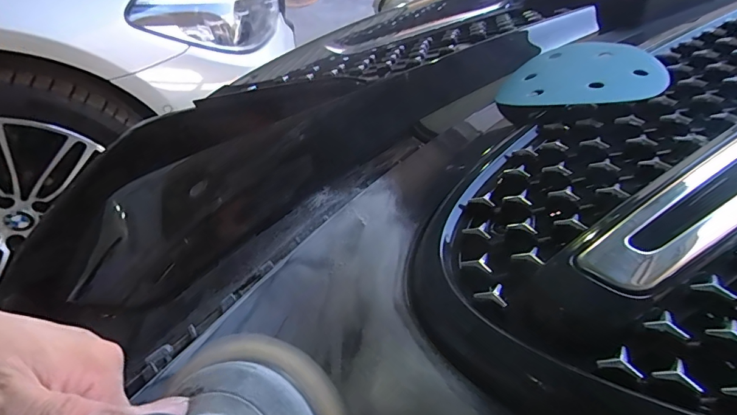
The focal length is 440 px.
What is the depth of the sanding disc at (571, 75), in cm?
33.7
